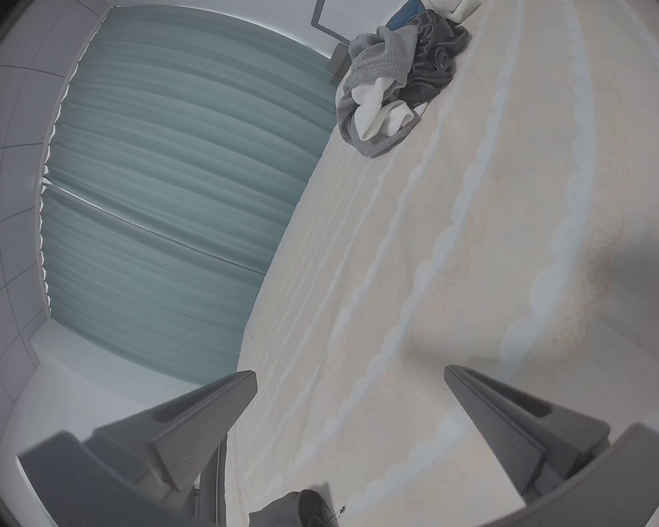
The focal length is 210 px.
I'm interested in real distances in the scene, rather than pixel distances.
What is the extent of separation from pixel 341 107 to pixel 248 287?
1.61 meters

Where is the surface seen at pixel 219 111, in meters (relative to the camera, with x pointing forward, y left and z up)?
(1.149, 0.767, 1.037)

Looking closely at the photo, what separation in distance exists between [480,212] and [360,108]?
25.4 cm

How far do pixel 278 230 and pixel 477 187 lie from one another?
5.068 feet

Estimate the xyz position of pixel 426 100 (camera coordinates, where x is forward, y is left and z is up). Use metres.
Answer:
(0.221, -0.128, 0.224)

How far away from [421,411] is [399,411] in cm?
1.9

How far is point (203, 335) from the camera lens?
5.791 ft

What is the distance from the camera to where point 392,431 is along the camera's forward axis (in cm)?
11.1

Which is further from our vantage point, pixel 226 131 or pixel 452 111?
pixel 226 131

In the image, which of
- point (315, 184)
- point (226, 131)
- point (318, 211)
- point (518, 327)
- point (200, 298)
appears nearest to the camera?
point (518, 327)

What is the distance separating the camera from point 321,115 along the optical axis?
1.31m

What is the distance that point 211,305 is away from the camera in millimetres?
1680

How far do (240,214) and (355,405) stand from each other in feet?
5.10

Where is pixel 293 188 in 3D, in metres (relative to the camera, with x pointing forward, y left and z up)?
(1.473, 0.270, 0.550)

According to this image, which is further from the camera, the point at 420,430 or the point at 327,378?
the point at 327,378

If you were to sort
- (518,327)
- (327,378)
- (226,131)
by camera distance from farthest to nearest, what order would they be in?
(226,131) → (327,378) → (518,327)

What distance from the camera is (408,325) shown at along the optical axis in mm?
139

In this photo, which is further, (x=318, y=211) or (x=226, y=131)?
(x=226, y=131)

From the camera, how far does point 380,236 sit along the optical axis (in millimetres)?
218

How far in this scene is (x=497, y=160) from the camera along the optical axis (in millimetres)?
110

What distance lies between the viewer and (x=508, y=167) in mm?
101

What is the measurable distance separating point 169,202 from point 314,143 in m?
1.15

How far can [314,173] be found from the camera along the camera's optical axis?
1.07m
